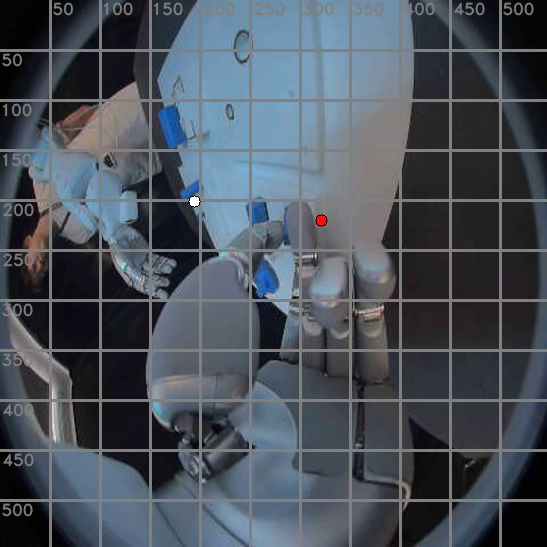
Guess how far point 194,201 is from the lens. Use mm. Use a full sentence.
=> The depth of point 194,201 is 293 mm.
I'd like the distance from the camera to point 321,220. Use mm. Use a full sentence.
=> Point 321,220 lies at roughly 118 mm from the camera.
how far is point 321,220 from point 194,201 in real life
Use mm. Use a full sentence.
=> Taking depth into account, point 194,201 and point 321,220 are 295 mm apart.
